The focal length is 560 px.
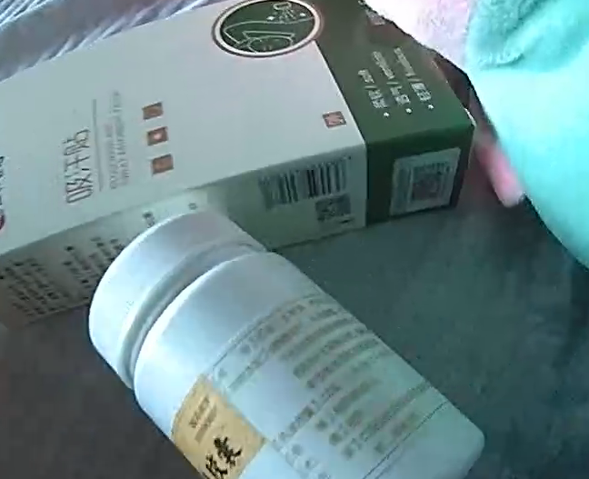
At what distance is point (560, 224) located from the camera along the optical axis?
0.408ft

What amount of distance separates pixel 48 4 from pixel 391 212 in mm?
184

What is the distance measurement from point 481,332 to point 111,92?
0.388 feet

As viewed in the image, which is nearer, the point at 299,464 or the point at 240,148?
the point at 299,464

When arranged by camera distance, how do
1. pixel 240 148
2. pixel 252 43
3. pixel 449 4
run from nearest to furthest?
pixel 449 4 < pixel 240 148 < pixel 252 43

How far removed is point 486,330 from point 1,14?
276 millimetres

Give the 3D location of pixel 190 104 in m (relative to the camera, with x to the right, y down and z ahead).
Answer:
(-0.026, -0.036, 0.141)

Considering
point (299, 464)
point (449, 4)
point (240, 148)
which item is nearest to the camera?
point (299, 464)

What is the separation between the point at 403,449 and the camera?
0.273ft

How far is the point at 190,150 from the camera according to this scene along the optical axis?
13.3 cm

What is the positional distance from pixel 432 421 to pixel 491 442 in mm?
46

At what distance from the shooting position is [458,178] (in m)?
0.146

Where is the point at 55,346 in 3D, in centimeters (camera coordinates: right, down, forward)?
(-6.8, 2.9, 14.8)

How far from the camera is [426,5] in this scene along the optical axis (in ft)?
0.363

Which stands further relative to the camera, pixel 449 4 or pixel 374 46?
pixel 374 46

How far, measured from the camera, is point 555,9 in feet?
0.295

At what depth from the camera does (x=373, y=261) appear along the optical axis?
15.1cm

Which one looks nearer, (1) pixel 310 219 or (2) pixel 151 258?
(2) pixel 151 258

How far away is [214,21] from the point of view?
16.0 centimetres

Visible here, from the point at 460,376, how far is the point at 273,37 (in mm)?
104

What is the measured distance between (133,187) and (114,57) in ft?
0.175

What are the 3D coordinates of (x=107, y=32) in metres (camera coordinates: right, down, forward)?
(-0.076, -0.094, 0.222)

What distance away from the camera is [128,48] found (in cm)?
15.8
